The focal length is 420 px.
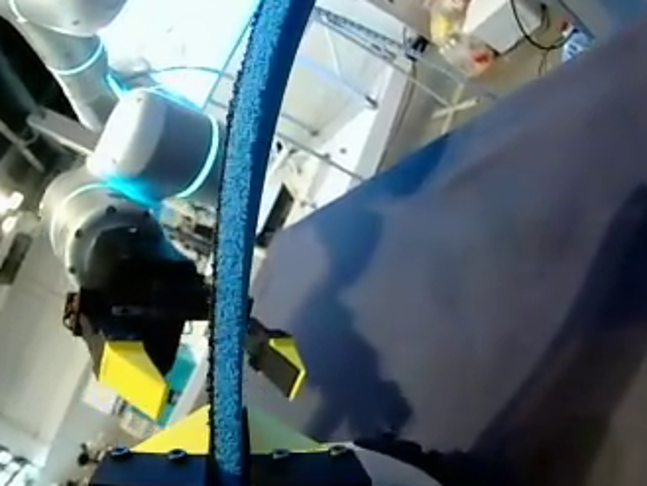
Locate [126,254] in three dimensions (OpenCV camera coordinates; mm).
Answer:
(-132, 8, 259)

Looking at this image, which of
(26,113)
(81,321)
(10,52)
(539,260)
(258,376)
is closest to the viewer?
(81,321)

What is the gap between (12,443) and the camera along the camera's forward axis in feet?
17.698

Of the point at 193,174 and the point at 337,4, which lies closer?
the point at 193,174

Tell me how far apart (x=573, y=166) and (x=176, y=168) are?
1.114ft

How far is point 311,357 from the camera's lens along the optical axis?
18.72 inches

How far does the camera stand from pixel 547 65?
4.909 feet

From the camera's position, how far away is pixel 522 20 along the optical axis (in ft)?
5.395

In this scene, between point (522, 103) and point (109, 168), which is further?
point (109, 168)

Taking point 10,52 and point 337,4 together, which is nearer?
point 337,4

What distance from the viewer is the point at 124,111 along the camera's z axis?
0.353m

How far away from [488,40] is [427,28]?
90.3cm

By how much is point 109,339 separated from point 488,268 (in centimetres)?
24.4

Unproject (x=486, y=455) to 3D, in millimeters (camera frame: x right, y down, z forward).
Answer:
(95, 112, 194)

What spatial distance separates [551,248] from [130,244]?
0.925 feet

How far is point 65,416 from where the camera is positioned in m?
5.625

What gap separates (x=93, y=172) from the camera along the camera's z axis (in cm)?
37.5

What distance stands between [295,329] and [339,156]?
2.906 m

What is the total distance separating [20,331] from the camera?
5581 mm

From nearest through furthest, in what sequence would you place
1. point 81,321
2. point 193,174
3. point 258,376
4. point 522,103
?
point 81,321, point 522,103, point 193,174, point 258,376

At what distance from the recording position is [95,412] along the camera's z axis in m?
5.706

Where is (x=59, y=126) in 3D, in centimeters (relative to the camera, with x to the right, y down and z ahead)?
(-417.2, -194.9, 556.7)

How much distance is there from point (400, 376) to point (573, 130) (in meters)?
0.222
